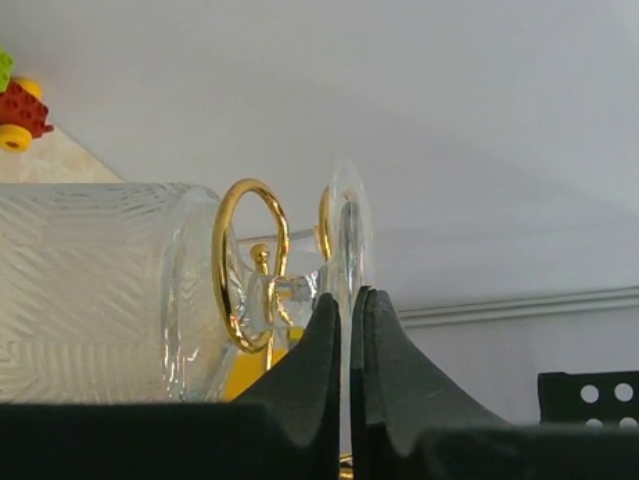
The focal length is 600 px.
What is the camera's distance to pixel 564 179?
714mm

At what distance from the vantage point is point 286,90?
0.566 metres

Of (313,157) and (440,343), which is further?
(440,343)

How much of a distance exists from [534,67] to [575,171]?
21.8 centimetres

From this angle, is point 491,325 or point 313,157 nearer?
point 313,157

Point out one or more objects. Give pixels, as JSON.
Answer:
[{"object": "thin foot disc", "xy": [345, 218]}]

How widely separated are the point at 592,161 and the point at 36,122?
0.584 meters

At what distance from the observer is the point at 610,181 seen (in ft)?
2.352

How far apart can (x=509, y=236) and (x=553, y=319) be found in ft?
1.062

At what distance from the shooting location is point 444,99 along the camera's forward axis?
57.5 cm

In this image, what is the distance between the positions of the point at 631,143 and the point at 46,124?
602mm

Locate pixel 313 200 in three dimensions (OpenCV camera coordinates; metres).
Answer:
(-0.006, -0.051, 0.768)

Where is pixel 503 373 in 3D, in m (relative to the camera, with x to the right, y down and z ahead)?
(0.345, 0.249, 1.103)

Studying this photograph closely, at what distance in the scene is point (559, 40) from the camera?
498 mm

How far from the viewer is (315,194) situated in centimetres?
75.7

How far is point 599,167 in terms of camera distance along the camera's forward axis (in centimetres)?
68.9

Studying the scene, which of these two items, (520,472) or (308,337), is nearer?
(520,472)

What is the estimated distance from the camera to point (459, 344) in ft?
3.757
